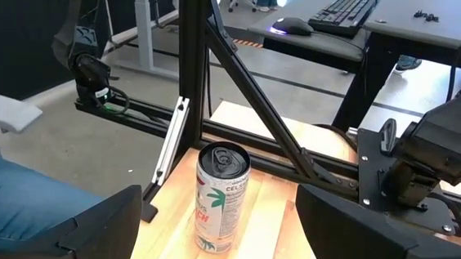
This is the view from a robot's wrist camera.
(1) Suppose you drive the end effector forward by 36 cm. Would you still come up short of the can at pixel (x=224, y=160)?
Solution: no
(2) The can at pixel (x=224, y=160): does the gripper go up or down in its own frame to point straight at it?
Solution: down
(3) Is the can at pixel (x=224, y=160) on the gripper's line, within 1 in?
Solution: no
